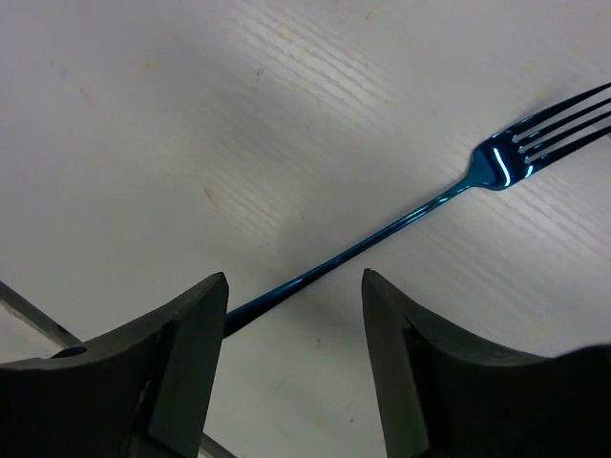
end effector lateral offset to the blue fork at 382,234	4.1 centimetres to the right
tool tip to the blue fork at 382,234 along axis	3.5 centimetres
